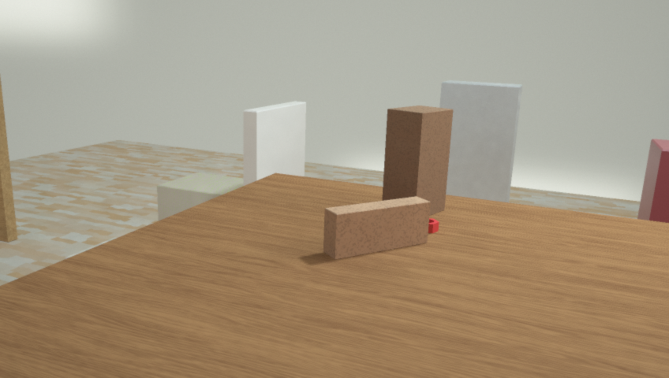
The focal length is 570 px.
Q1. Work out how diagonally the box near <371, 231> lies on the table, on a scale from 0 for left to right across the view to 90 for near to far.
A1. 31 degrees

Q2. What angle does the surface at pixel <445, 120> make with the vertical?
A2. 0 degrees

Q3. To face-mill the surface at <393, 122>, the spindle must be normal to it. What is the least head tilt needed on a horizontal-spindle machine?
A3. 0 degrees

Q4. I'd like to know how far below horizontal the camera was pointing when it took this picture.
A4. 14 degrees

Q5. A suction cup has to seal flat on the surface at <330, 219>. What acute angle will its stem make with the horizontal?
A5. 0 degrees

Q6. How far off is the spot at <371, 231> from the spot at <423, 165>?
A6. 17.4 cm

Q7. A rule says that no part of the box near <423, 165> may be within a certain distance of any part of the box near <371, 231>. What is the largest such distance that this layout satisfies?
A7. 6.8 cm

